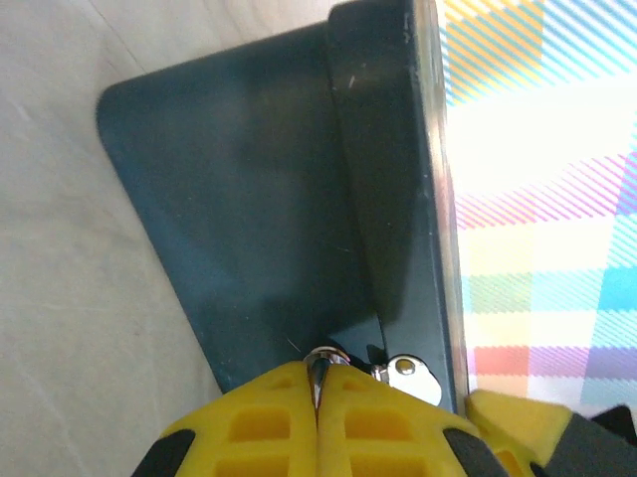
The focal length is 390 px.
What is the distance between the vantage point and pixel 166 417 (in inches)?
4.21

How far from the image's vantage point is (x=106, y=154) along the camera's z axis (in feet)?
0.311

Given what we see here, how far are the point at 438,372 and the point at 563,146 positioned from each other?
451 millimetres

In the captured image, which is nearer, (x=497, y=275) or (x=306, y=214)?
(x=306, y=214)

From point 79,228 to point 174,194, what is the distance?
2.2cm

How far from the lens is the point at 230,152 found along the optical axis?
8.1 cm

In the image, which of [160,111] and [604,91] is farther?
[604,91]

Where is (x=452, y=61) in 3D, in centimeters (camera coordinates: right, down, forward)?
(14.6, -18.7, 40.6)

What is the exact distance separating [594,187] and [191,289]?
0.516 meters

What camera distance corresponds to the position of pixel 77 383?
0.084m

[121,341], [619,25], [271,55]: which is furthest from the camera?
[619,25]

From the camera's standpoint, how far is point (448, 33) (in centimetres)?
39.0

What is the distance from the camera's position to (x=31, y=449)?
0.243 feet

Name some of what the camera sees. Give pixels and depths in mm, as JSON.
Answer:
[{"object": "key", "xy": [319, 362], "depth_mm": 92}, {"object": "small silvery padlock", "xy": [408, 376], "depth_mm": 93}]

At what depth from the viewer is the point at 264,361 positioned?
0.362 ft

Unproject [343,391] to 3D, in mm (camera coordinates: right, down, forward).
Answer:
(6, 30, 76)

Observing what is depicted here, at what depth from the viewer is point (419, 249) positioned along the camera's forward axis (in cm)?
7.8
